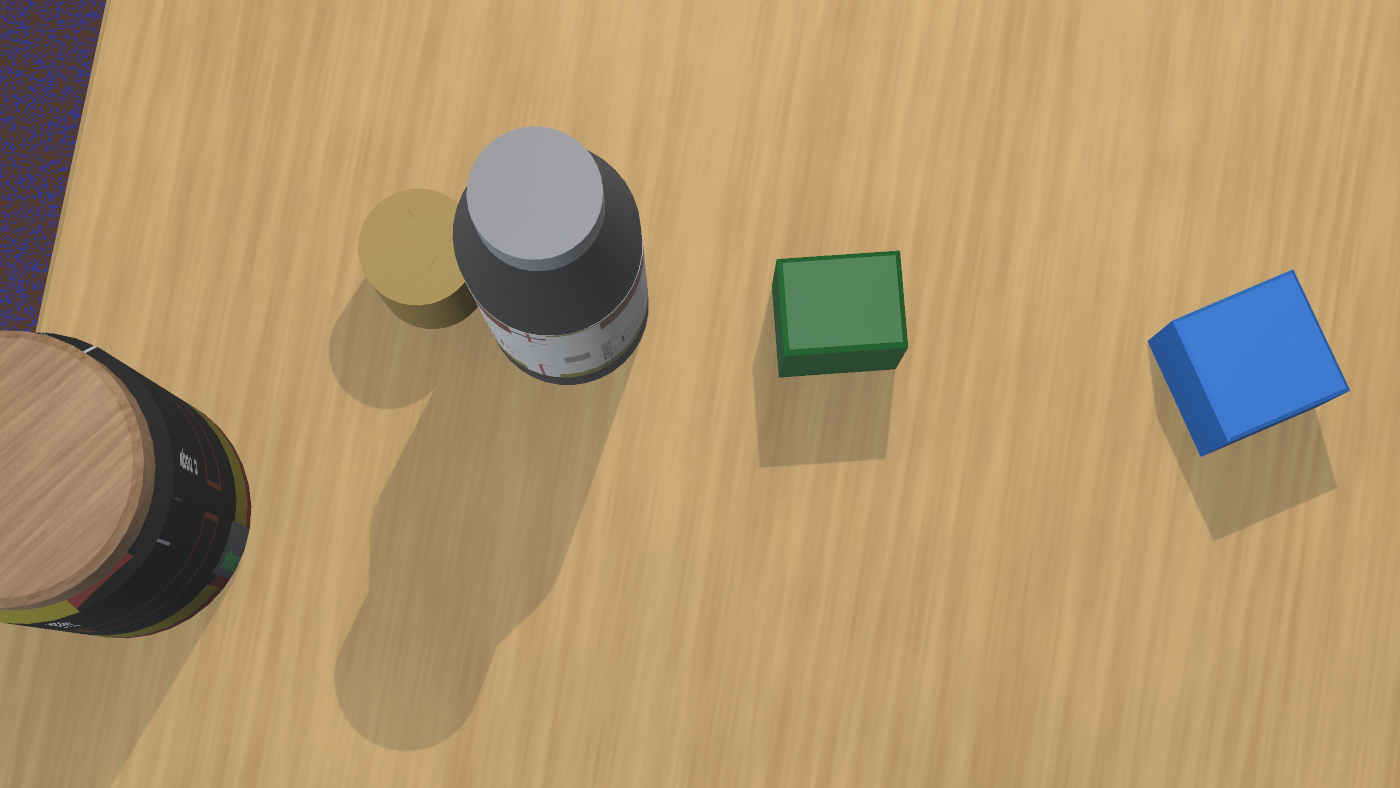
In this image, is the cylinder at pixel (416, 259) over 30 cm away from the camera? Write 1 for yes and 0 for no.
Answer: 1
How much distance separates the camera from the block at pixel (839, 313)? No need to be exact.
Answer: 60 cm
Pixel (510, 290) and pixel (654, 328): which of them is farther from the lens?
Answer: Pixel (654, 328)
How far off is the bottle at pixel (553, 255) from whoever took this picture? No need to be exact.
Answer: 50 cm
The cylinder at pixel (416, 259) and the bottle at pixel (553, 255): distance? No need to be exact.
Answer: 11 cm
From this vantage point, how far off is pixel (873, 352)? No need to be exact.
Answer: 60 cm
Pixel (1285, 254) closer than pixel (10, 347)? Write 1 for yes and 0 for no.
Answer: 0
